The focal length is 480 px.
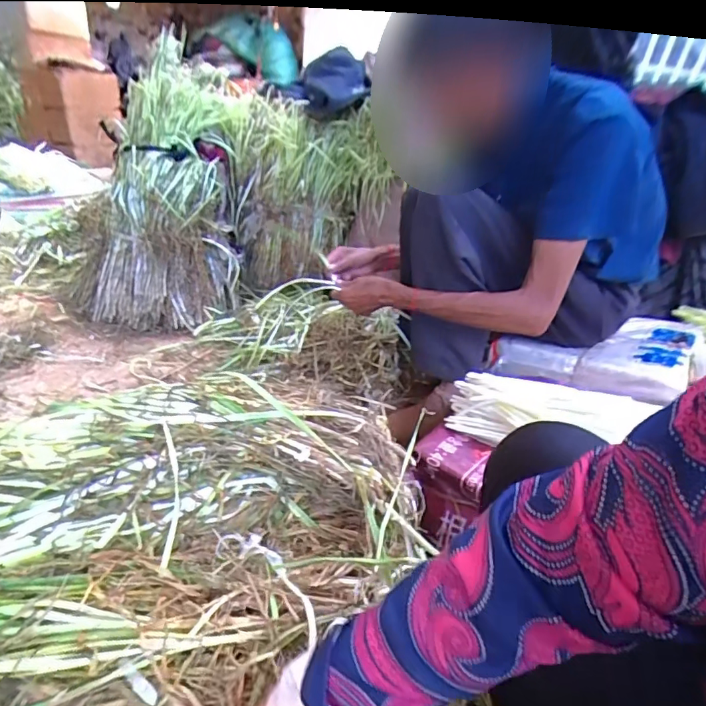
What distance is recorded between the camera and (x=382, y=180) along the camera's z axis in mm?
1317

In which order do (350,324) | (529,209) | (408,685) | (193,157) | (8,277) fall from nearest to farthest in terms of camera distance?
(408,685) < (529,209) < (350,324) < (193,157) < (8,277)

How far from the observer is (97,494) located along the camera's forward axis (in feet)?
1.81

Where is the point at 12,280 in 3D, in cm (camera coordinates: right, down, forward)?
(-117.6, -25.2, 166.6)

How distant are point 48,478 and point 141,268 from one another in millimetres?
894

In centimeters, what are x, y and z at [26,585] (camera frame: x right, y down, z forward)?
(-33.1, 23.5, 48.8)

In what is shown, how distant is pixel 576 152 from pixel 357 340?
606mm

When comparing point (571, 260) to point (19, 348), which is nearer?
point (571, 260)

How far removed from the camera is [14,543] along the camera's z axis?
21.41 inches

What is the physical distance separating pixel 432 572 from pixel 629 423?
547 millimetres

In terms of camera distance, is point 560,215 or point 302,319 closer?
point 560,215

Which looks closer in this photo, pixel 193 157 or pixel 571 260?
pixel 571 260

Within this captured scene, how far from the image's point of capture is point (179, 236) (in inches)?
52.35

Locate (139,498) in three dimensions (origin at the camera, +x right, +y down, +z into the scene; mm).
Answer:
(-243, 166, 549)

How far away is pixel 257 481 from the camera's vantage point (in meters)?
0.56

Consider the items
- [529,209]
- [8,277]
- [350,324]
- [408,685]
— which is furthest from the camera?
[8,277]

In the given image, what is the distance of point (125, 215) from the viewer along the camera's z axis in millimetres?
1307

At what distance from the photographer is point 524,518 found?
10.26 inches

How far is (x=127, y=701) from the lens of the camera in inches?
15.35

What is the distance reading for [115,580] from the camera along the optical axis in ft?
1.55

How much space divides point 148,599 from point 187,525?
9.5cm

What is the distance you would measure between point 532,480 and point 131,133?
1404 millimetres

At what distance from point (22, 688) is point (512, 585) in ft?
1.38
